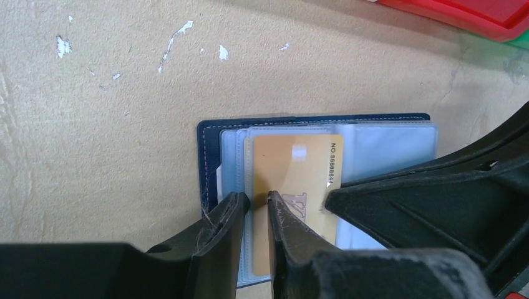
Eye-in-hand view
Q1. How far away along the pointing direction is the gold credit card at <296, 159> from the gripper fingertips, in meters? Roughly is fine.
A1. 0.02 m along the approach axis.

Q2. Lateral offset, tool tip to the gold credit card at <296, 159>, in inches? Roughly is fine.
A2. Probably 1 in right.

